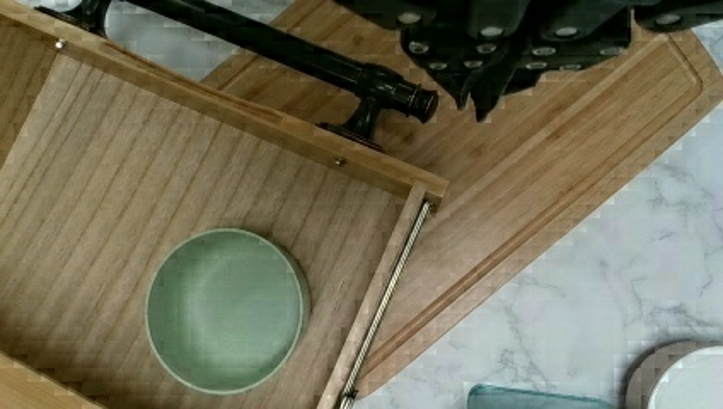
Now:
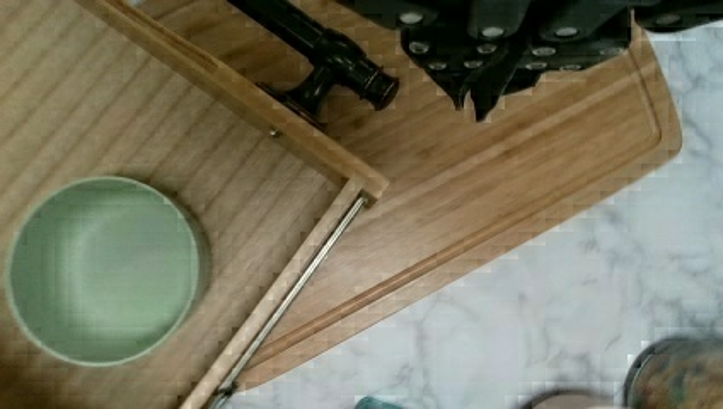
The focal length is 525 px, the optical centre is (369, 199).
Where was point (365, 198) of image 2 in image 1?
[430, 202]
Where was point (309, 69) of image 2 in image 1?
[356, 101]
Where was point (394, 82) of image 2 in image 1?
[433, 95]
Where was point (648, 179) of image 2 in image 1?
[701, 126]
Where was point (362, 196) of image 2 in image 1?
[427, 201]
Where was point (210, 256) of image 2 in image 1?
[307, 283]
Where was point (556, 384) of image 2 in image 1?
[658, 338]
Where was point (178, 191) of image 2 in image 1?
[269, 231]
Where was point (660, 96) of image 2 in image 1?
[692, 49]
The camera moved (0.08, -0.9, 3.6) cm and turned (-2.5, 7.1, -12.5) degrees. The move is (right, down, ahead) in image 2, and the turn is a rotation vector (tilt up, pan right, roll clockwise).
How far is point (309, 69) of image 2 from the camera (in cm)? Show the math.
Same point in image 1: (356, 101)
Lens distortion: small
With the camera's turn undone = (356, 101) rotated by (2.5, -7.1, 12.5) degrees = (315, 69)
Shift in x = 315 − 309 = 6 px, too small to triangulate
Depth by eye ≈ 40.1 cm
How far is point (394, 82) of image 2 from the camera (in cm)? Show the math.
Same point in image 1: (433, 95)
Lens distortion: small
With the camera's turn undone = (433, 95) rotated by (2.5, -7.1, 12.5) degrees = (392, 82)
Shift in x = 392 − 394 = -2 px, too small to triangulate
Depth by eye ≈ 33.1 cm
